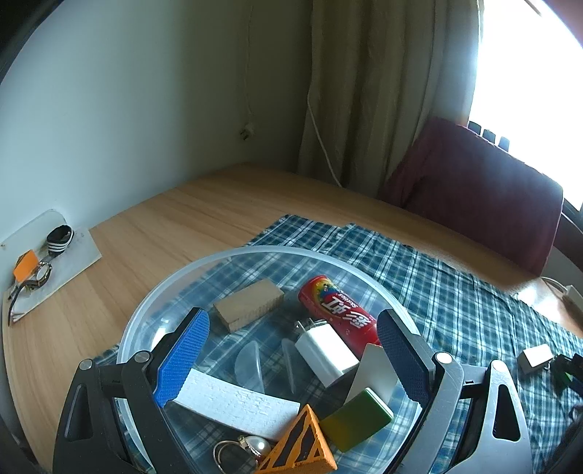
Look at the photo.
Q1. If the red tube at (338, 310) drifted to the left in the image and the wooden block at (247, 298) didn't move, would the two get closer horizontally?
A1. yes

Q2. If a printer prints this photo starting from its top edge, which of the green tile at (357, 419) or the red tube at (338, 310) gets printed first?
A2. the red tube

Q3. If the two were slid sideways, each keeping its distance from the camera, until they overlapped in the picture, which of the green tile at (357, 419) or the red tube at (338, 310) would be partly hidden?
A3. the red tube

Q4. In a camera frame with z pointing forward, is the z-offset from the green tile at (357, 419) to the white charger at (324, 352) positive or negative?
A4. positive

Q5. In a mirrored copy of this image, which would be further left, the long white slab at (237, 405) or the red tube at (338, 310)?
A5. the red tube

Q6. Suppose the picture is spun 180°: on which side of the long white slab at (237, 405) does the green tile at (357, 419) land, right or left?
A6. left

